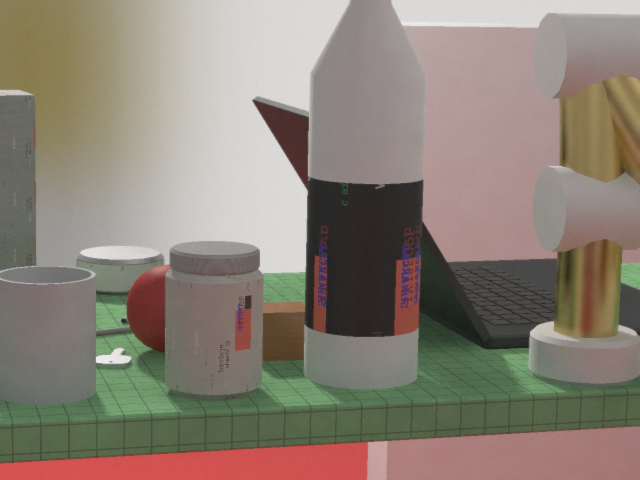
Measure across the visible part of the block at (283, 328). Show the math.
Physical size ≈ 4.9 cm
Edge pixels: (283, 302), (283, 360)
Size in the image = 360 - 302 = 58 px
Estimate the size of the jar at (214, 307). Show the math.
Physical size ≈ 11.7 cm
Edge pixels: (214, 241), (214, 400)
Size in the image = 400 - 241 = 159 px
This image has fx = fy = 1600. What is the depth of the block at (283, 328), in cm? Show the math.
Distance from the camera = focal length · physical size / size in the image = 1600 · 4.9 / 58 = 135.2 cm
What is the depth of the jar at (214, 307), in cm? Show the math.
Distance from the camera = focal length · physical size / size in the image = 1600 · 11.7 / 159 = 117.7 cm
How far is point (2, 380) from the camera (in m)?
1.14
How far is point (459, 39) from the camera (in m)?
3.28
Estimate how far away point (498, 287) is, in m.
1.54
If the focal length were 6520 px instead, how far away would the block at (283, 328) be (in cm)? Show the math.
Distance from the camera = focal length · physical size / size in the image = 6520 · 4.9 / 58 = 550.8 cm
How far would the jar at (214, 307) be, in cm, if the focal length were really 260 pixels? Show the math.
Distance from the camera = focal length · physical size / size in the image = 260 · 11.7 / 159 = 19.1 cm
